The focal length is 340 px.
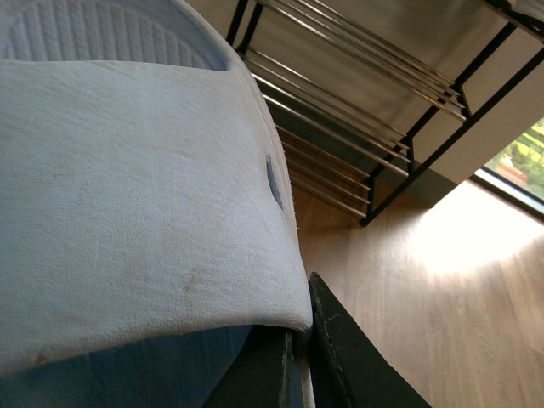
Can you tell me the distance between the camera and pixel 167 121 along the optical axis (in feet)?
0.242

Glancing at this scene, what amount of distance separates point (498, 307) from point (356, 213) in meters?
0.476

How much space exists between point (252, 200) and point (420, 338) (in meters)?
0.809

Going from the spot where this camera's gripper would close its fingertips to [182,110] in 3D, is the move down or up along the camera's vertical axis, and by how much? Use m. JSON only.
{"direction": "up", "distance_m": 0.045}

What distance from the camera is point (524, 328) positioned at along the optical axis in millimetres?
906

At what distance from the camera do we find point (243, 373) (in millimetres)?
60

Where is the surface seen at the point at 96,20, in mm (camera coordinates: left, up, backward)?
(62, 66, -118)

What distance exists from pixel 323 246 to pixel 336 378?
74.0cm

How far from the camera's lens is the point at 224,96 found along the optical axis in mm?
91

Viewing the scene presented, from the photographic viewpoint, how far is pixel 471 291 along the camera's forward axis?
90.8 cm

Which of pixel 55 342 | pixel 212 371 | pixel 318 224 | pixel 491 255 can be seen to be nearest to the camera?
pixel 55 342

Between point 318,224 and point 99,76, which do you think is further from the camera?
point 318,224

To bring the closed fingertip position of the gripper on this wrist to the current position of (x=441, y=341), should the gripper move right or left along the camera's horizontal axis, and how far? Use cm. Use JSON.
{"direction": "right", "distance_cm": 38.0}

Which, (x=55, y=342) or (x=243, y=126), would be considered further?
(x=243, y=126)

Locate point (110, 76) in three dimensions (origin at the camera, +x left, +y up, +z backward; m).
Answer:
(0.036, 0.029, -0.075)

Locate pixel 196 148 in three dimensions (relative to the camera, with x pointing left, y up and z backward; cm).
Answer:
(1.6, 1.3, -7.3)

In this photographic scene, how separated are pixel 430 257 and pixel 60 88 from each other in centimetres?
99.0

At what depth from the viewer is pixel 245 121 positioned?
9.3 cm

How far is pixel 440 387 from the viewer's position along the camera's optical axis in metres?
0.703

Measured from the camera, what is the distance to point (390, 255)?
0.864 metres

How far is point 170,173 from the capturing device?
68 mm

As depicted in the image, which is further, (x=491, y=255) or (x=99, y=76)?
(x=491, y=255)

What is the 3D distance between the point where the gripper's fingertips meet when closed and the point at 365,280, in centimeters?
73.0

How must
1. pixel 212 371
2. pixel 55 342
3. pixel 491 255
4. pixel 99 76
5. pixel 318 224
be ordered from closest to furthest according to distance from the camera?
pixel 55 342, pixel 99 76, pixel 212 371, pixel 318 224, pixel 491 255

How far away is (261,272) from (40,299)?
38 millimetres

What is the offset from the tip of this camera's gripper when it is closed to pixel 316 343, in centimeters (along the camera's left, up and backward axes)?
(-0.2, -0.7, 2.6)
